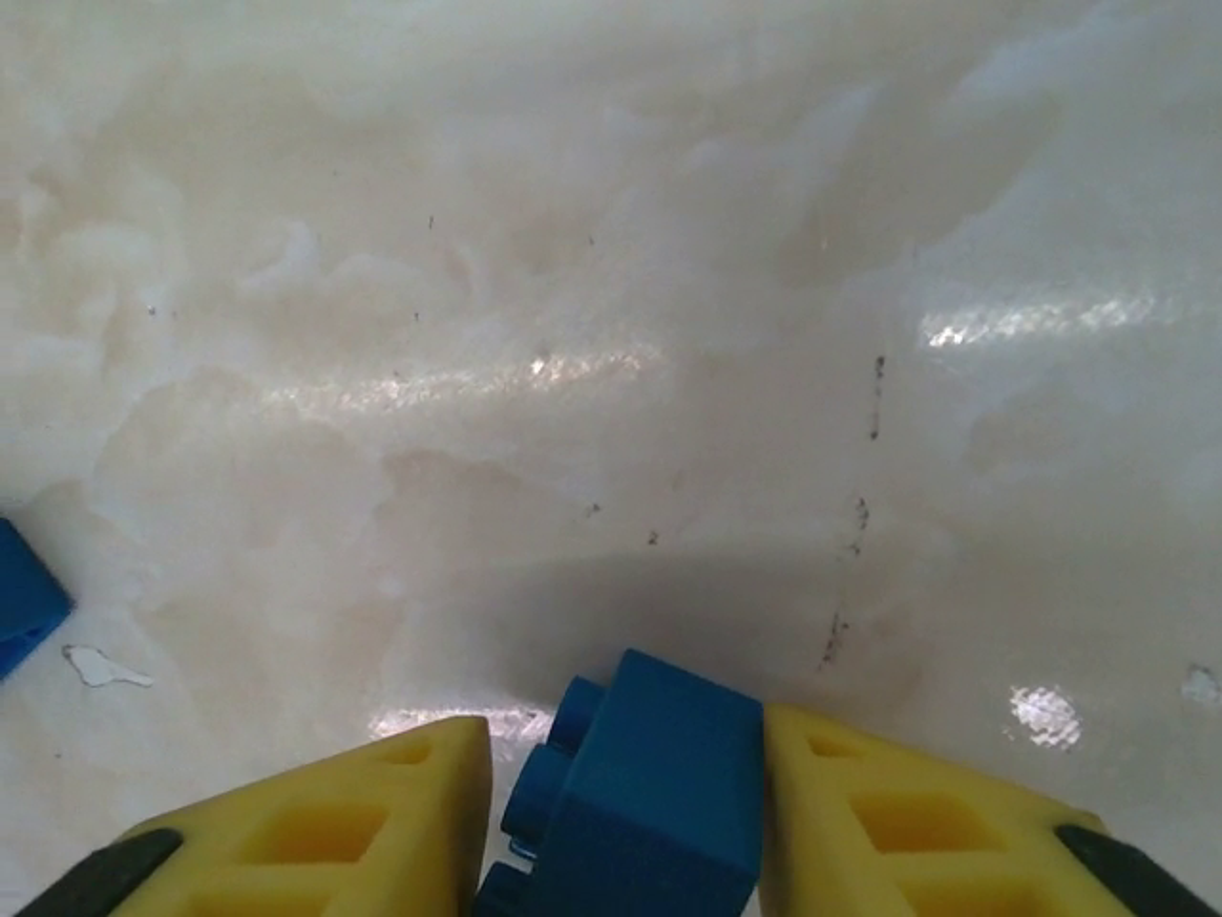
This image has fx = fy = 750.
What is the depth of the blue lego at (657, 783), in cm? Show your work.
True size ≈ 2.6 cm
Edges: (516, 783), (762, 783)
Apparent size = 762 - 516 = 246 px
Depth = focal length * true size / apparent size = 750 * 2.6 / 246 = 7.9 cm
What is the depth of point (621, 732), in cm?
8.1
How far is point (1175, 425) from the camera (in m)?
0.078
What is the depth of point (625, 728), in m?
0.082
